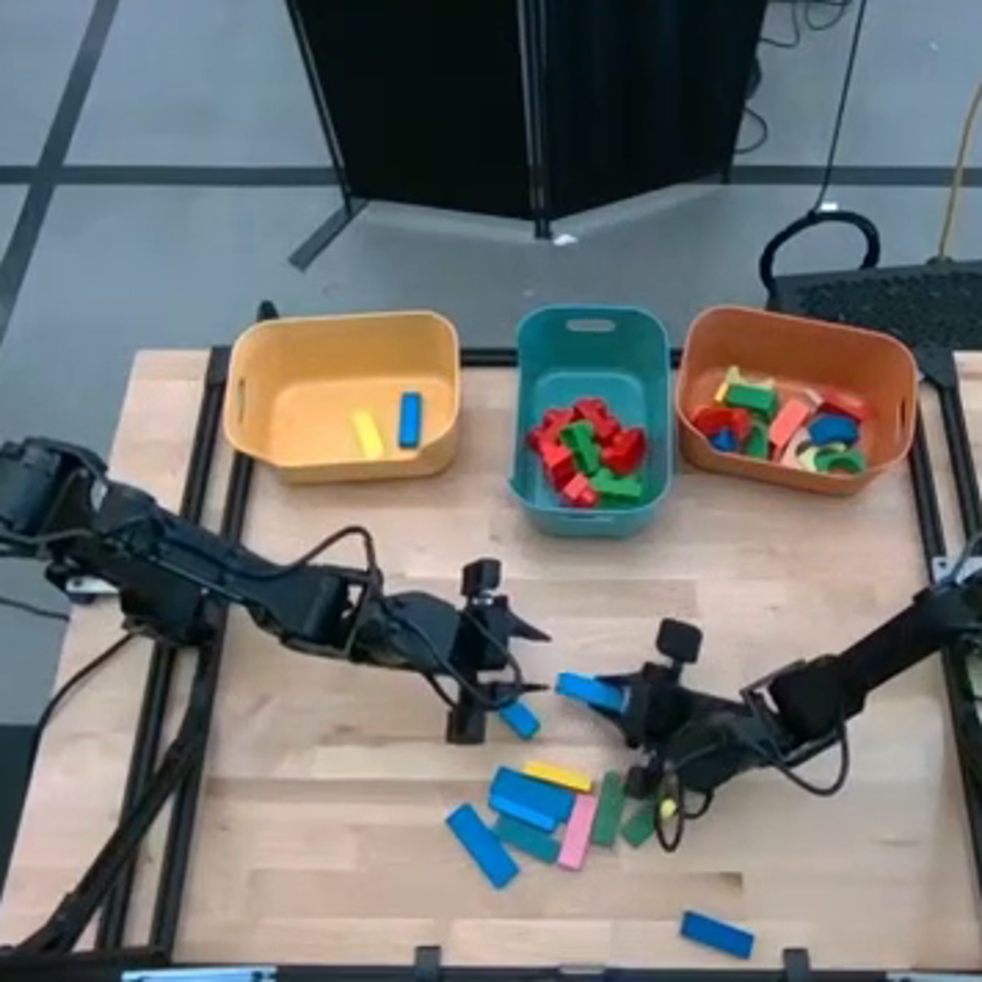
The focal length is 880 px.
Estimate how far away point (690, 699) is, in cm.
86.4
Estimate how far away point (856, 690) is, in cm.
75.9
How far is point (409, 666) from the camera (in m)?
0.828
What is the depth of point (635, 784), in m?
0.873
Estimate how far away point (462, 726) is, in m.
0.829
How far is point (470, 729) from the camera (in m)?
0.826
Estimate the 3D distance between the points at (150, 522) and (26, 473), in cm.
9.9
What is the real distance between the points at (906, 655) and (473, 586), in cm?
40.8
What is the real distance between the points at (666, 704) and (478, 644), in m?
0.193
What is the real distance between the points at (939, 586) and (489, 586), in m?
0.411
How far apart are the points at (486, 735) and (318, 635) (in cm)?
18.6
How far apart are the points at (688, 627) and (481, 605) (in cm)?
22.7
